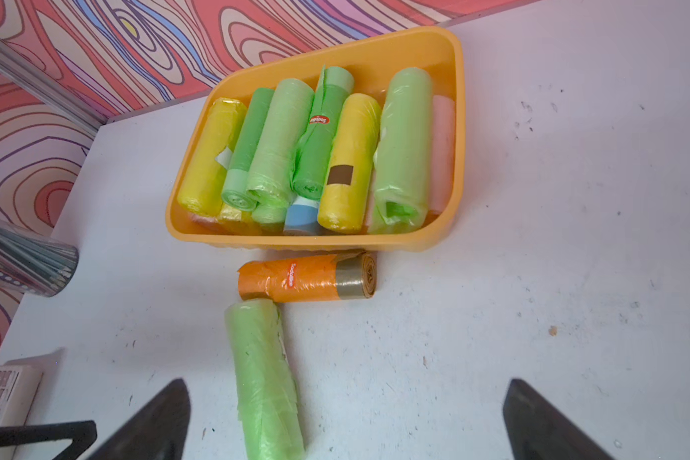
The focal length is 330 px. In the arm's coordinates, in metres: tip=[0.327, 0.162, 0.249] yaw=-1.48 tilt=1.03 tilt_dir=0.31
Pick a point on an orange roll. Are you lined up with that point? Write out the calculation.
Orange roll: pixel (323, 277)
Spot straight below the gripper: (443, 412)
Offset right in the picture ≈ -0.098 m
Offset up in the picture ≈ 0.109 m
Picture right, in the arm's axes = (cos(yaw), sin(yaw)) = (cos(-1.48), sin(-1.48)) = (0.091, -0.996)
Picture up, in the arm's axes = (-sin(yaw), cos(yaw)) = (0.996, 0.091)
Move = offset right * picture right + offset up * picture up = -0.098 * (0.091, -0.996) + 0.109 * (0.996, 0.091) = (0.100, 0.108) m
Goal = tip + move = (0.327, 0.162) + (0.100, 0.108) = (0.427, 0.270) m
Distance to move = sqrt(0.100^2 + 0.108^2) = 0.147 m
Lined up (within 0.02 m)? 0.147 >= 0.02, so no
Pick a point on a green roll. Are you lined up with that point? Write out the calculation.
Green roll: pixel (253, 323)
Spot straight below the gripper: (443, 412)
Offset right in the picture ≈ -0.169 m
Offset up in the picture ≈ 0.071 m
Picture right, in the arm's axes = (cos(yaw), sin(yaw)) = (cos(-1.48), sin(-1.48)) = (0.091, -0.996)
Picture up, in the arm's axes = (-sin(yaw), cos(yaw)) = (0.996, 0.091)
Move = offset right * picture right + offset up * picture up = -0.169 * (0.091, -0.996) + 0.071 * (0.996, 0.091) = (0.055, 0.175) m
Goal = tip + move = (0.327, 0.162) + (0.055, 0.175) = (0.382, 0.337) m
Distance to move = sqrt(0.055^2 + 0.175^2) = 0.183 m
Lined up (within 0.02 m)? 0.183 >= 0.02, so no
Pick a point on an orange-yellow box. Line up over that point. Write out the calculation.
Orange-yellow box: pixel (426, 47)
Spot straight below the gripper: (443, 412)
Offset right in the picture ≈ 0.036 m (measured parallel to the ground, though from here the point appears left of the landing spot)
Offset up in the picture ≈ 0.349 m
Picture right, in the arm's axes = (cos(yaw), sin(yaw)) = (cos(-1.48), sin(-1.48)) = (0.091, -0.996)
Picture up, in the arm's axes = (-sin(yaw), cos(yaw)) = (0.996, 0.091)
Move = offset right * picture right + offset up * picture up = 0.036 * (0.091, -0.996) + 0.349 * (0.996, 0.091) = (0.351, -0.004) m
Goal = tip + move = (0.327, 0.162) + (0.351, -0.004) = (0.678, 0.158) m
Distance to move = sqrt(0.351^2 + (-0.004)^2) = 0.351 m
Lined up before the move (within 0.02 m)? 0.351 >= 0.02, so no
